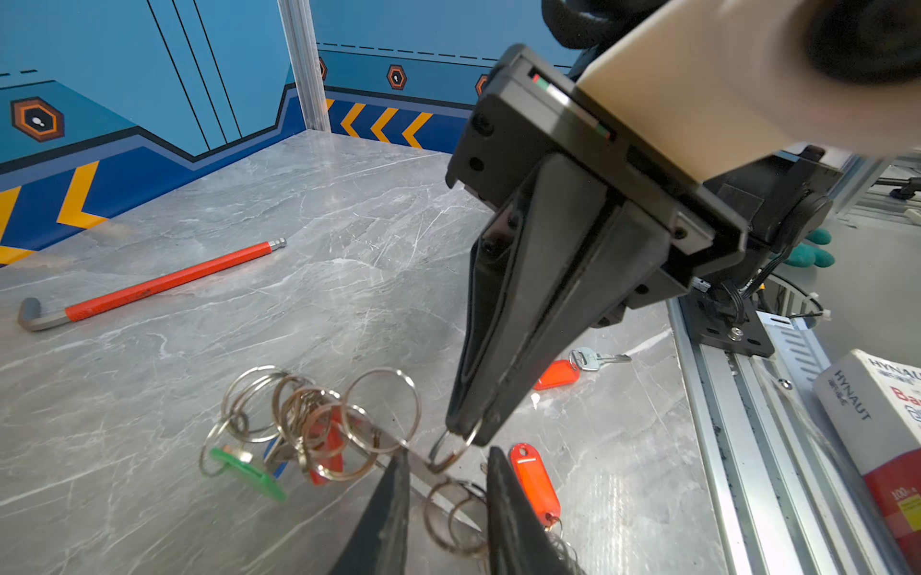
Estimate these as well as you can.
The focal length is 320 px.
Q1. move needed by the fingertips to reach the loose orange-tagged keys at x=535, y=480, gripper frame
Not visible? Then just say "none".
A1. right: 5.9 centimeters / down: 11.8 centimeters / forward: 7.3 centimeters

